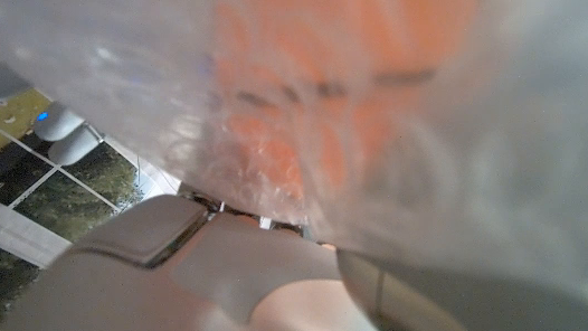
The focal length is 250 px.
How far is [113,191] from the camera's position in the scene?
44.8 centimetres

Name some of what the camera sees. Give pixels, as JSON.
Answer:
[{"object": "ball", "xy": [350, 63]}]

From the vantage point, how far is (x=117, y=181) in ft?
1.498

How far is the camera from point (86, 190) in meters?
0.421

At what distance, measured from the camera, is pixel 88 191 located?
42.2 cm

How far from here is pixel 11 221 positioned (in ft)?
1.172

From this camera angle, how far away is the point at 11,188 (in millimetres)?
364

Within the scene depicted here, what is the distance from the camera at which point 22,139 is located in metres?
0.384

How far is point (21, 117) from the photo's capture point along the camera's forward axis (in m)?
0.390
